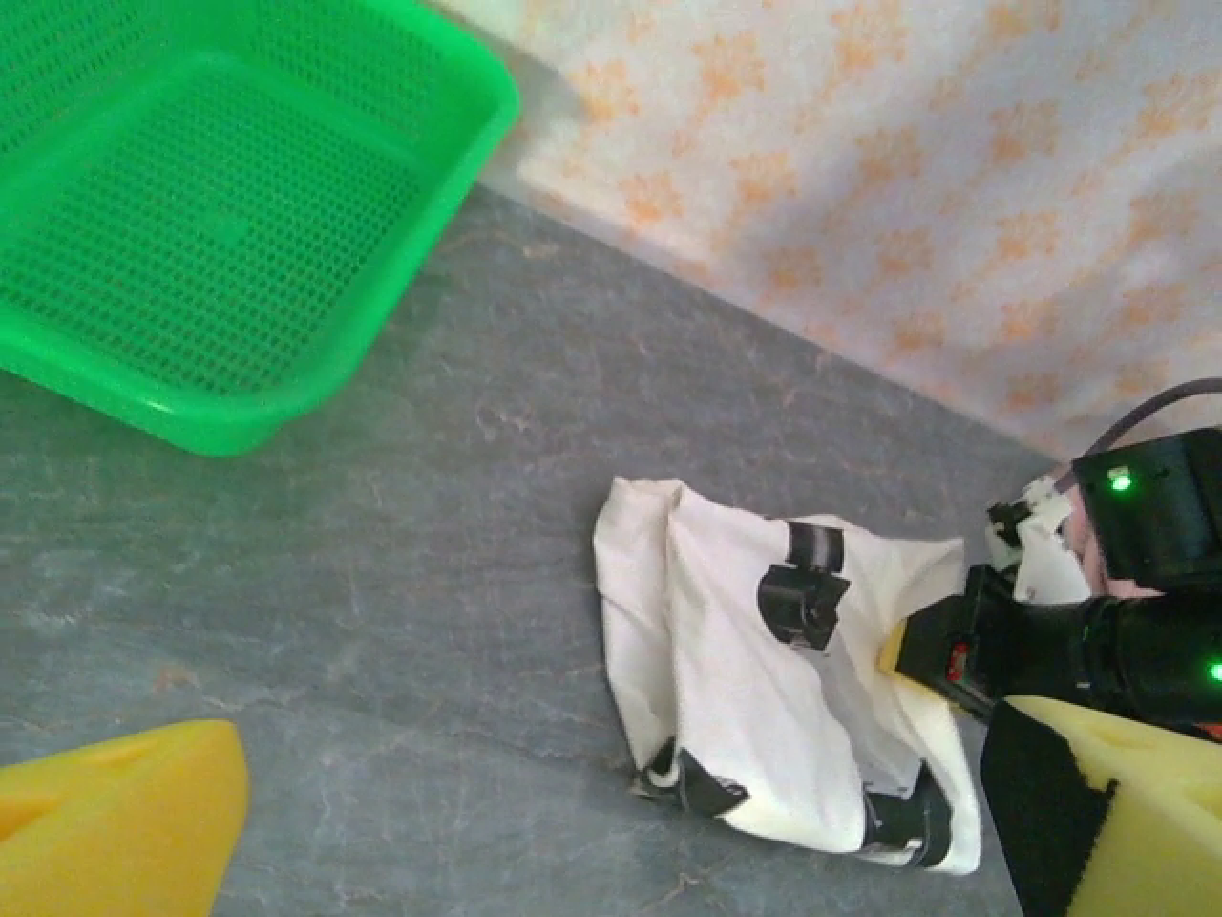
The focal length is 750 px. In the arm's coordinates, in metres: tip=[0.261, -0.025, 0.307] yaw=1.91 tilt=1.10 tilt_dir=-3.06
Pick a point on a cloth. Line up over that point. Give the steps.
Cloth: at (760, 715)
Where the gripper would land: (306, 893)
Error right in the image ≈ 0.205 m
Error up in the image ≈ 0.086 m
Image right, in the arm's axes = (cos(yaw), sin(yaw)) = (cos(1.91), sin(1.91)) = (-0.333, 0.943)
Image up, in the arm's axes = (-sin(yaw), cos(yaw)) = (-0.943, -0.333)
Move = error right * image right + error up * image up = 0.205 * (-0.333, 0.943) + 0.086 * (-0.943, -0.333) = (-0.149, 0.165) m
Target = tip + move = (0.261, -0.025) + (-0.149, 0.165) = (0.112, 0.140) m
Distance to move = sqrt((-0.149)^2 + 0.165^2) = 0.222 m
Lined up already (within 0.02 m)? 0.222 >= 0.02, so no
